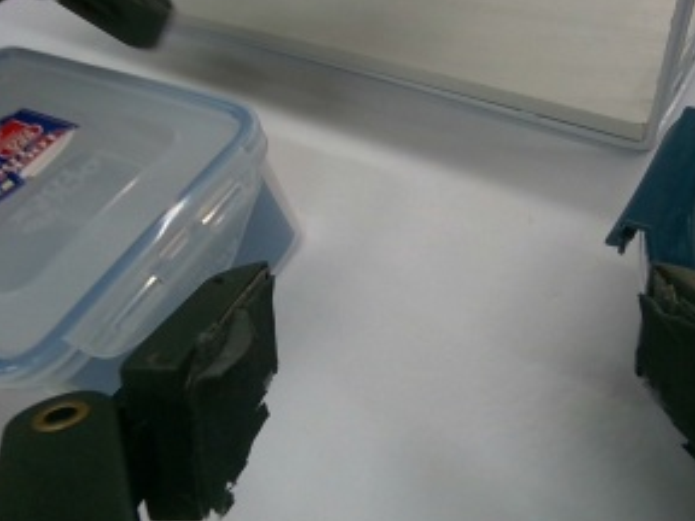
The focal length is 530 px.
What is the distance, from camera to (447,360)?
196mm

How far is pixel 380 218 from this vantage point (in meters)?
0.247

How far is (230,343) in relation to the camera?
0.082 m

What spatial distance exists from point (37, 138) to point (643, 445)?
0.253m

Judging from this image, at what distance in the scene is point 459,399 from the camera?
0.186 m

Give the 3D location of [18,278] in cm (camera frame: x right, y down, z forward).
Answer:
(-10.4, 0.6, 18.1)

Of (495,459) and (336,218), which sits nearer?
(495,459)

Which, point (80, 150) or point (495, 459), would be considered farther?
point (80, 150)

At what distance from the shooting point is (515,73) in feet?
0.847

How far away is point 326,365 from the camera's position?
0.210 metres

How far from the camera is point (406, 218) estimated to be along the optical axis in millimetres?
242

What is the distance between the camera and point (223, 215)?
7.52 inches

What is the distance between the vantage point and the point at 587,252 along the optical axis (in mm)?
205

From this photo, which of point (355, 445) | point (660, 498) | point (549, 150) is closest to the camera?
point (660, 498)

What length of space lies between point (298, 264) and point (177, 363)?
17.5 cm

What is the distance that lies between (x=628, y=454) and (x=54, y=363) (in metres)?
0.178

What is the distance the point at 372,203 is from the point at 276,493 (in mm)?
133

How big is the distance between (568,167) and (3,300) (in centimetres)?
22.2

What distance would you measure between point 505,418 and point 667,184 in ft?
0.308

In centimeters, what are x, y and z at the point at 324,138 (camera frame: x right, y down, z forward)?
(-1.2, -6.7, 29.1)

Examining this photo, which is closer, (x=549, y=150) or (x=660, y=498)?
(x=660, y=498)

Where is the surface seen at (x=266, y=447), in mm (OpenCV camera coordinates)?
(-29, 69, 197)

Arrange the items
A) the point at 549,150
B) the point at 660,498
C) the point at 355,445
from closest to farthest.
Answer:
the point at 660,498
the point at 355,445
the point at 549,150
